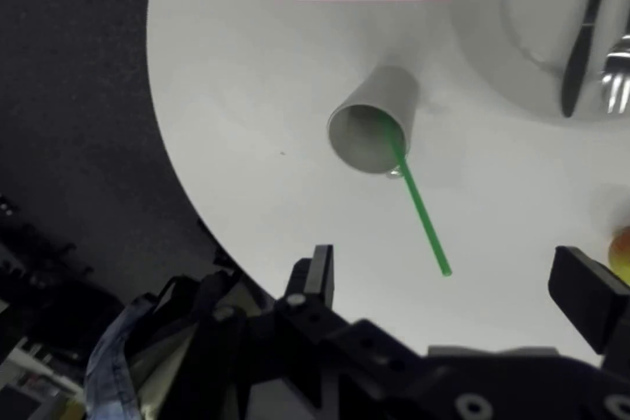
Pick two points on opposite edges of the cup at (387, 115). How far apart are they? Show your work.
Actual size ≈ 12.5 cm
Opposite edges: (344, 161), (418, 83)
Size in pixels = √((418 − 344)² + (161 − 83)²) = 108 px
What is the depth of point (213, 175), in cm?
71.1
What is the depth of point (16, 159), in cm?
265.7
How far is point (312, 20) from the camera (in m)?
0.451
